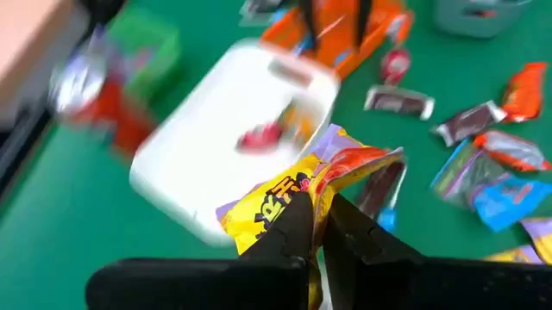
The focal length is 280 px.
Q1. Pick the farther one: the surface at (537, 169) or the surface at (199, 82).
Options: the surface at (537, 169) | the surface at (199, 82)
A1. the surface at (199, 82)

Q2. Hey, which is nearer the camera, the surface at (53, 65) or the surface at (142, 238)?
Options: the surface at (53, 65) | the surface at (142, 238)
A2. the surface at (142, 238)

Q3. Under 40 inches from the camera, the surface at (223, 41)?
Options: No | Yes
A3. Yes

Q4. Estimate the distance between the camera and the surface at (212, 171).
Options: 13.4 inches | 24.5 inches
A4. 13.4 inches

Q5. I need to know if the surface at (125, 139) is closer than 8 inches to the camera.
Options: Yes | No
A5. No

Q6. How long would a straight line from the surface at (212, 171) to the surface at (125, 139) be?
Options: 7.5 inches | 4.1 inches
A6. 4.1 inches

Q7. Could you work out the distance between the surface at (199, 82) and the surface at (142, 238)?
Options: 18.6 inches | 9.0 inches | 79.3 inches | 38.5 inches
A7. 9.0 inches

